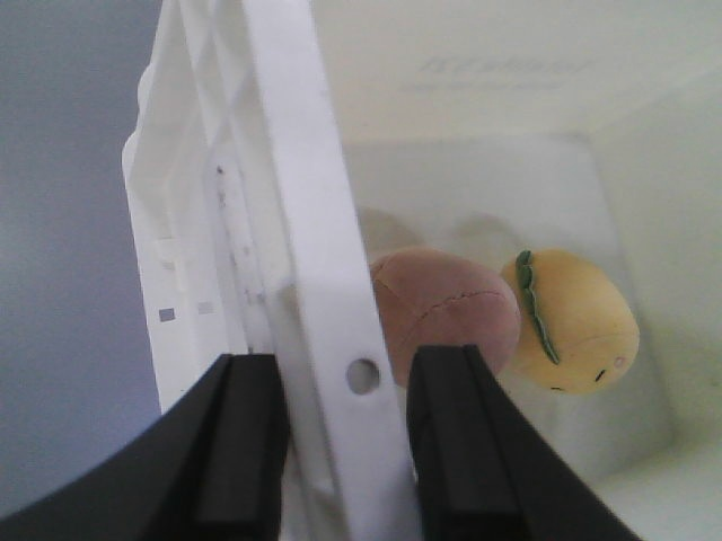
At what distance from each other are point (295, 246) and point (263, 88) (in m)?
0.030

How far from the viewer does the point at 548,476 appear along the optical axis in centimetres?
7.3

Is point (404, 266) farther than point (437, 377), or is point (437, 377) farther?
point (404, 266)

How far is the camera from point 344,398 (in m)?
0.090

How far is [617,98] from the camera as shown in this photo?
397 mm

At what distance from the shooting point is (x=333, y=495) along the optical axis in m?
0.090

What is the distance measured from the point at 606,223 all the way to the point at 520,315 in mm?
170

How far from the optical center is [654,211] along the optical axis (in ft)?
1.355

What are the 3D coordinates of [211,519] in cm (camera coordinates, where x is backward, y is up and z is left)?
(-7.1, -3.5, 1.7)

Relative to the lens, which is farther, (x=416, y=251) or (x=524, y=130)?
(x=524, y=130)

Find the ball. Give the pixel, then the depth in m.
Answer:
(446,306), 0.269 m

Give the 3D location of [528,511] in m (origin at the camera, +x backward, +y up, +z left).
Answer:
(-0.066, -0.031, -0.021)

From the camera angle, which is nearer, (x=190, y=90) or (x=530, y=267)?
(x=190, y=90)

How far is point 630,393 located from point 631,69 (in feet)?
0.734

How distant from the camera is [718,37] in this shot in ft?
1.117

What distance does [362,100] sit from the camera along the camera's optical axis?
1.066ft

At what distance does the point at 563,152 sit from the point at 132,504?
435 mm

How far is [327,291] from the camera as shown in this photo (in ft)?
0.304
